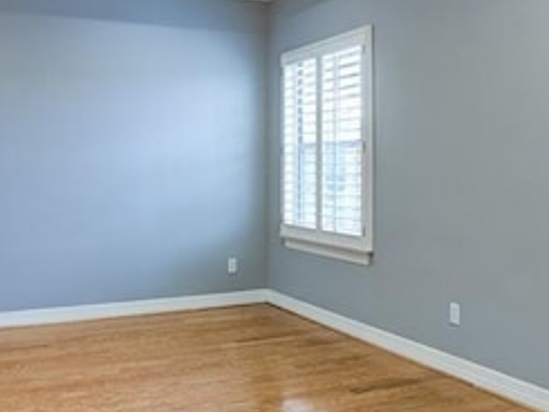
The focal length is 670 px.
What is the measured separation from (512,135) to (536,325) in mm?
988

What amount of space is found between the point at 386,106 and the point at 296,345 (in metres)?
1.75

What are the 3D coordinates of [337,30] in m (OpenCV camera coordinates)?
(0.47, -1.33, 4.98)

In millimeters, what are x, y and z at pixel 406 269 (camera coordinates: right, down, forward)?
(850, 404, 4365)

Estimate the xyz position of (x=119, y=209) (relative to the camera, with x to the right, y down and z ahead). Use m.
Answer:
(-1.27, 0.02, 5.47)

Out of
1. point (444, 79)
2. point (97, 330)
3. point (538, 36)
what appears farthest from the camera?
point (97, 330)

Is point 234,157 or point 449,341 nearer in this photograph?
point 449,341

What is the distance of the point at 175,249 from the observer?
570cm

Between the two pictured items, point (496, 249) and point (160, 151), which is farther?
point (160, 151)

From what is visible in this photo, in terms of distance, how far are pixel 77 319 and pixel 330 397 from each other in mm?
2519

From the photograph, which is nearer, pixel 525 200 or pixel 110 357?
pixel 525 200

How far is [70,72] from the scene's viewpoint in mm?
5241

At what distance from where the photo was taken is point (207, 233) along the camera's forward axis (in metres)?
5.82

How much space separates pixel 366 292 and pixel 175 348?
1.38 meters

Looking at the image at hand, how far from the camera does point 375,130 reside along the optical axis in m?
4.64

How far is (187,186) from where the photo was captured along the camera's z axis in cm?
572

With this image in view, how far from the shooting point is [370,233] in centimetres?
467

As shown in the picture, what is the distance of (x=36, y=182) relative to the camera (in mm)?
5185

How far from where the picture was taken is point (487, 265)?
3.74 meters

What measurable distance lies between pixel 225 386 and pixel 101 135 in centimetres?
250

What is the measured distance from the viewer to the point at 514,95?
3.53 meters

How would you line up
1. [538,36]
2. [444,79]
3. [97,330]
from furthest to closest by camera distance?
[97,330] > [444,79] > [538,36]

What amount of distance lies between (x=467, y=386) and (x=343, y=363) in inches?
30.7
